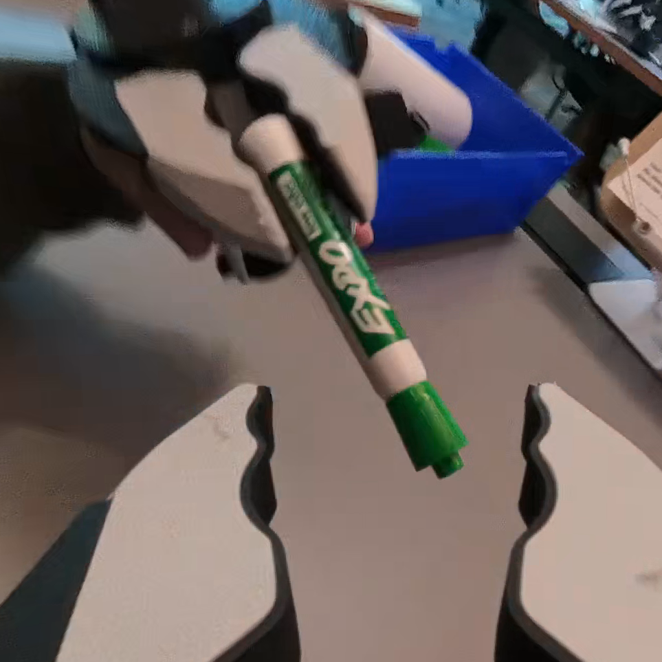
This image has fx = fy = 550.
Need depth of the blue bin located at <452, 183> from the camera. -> about 47.9 centimeters
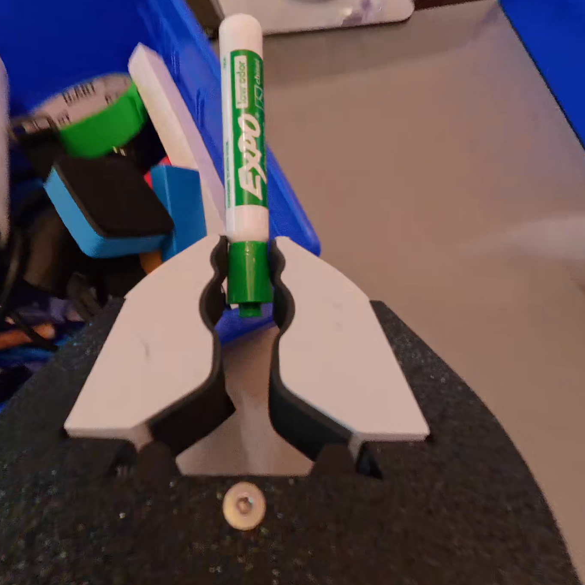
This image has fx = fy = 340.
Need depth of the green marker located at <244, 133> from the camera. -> about 12.8 centimeters
